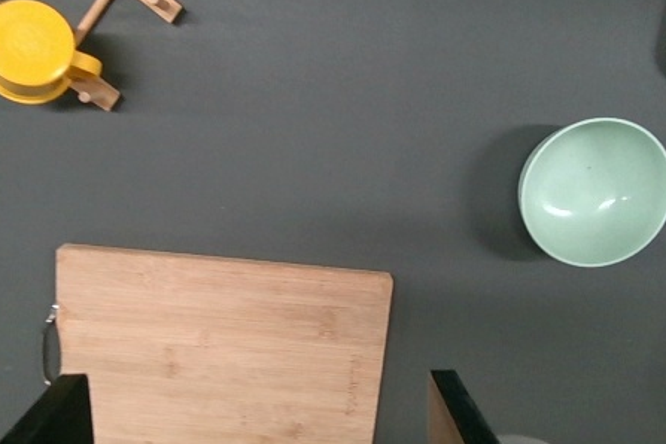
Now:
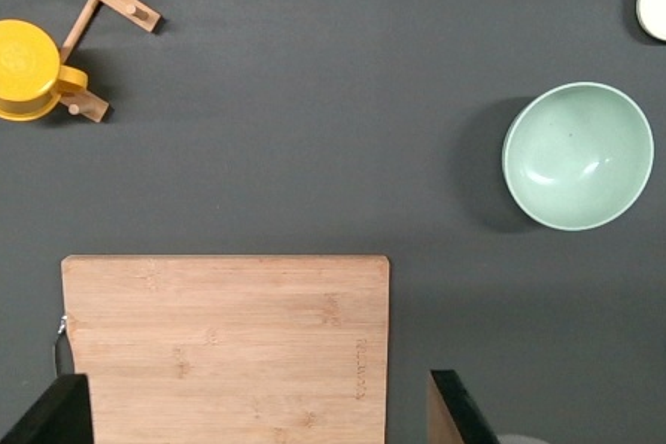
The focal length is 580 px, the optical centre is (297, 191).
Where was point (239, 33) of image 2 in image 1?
[261, 32]
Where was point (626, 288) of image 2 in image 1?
[628, 326]
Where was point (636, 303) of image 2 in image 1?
[637, 342]
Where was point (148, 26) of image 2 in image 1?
[168, 16]
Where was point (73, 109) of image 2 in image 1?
[84, 97]
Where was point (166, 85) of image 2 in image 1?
[180, 79]
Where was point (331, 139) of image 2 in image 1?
[345, 150]
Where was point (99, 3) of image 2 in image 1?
out of view
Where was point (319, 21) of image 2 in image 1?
[345, 28]
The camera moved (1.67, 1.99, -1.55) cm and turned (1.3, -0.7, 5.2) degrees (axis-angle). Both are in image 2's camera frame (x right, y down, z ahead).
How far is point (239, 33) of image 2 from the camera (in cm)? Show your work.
In image 1: (261, 32)
Lens distortion: small
With the camera's turn undone = (261, 32) rotated by (-1.3, 0.7, -5.2) degrees = (255, 50)
Parallax in y = 50 - 33 = 17 px
Pixels from centre = 50 - 191 = -141 px
Depth = (focal length · move down - pixels from centre · move ahead) / parallax = (580 · 1.99 - (-141) · (-1.55)) / 17 = (1154.2 - 218.55) / 17 = 935.65 / 17 = 55.0 cm
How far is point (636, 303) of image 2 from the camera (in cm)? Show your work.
In image 1: (637, 342)
Lens distortion: small
With the camera's turn undone = (637, 342) rotated by (-1.3, 0.7, -5.2) degrees = (662, 325)
Parallax in x = 662 - 636 = 26 px
Pixels from centre = 662 - 297 = 365 px
Depth = (focal length · move right - pixels from centre · move ahead) / parallax = (580 · 1.67 - 365 · (-1.55)) / 26 = (968.6 - (-565.75)) / 26 = 1534.35 / 26 = 59.0 cm
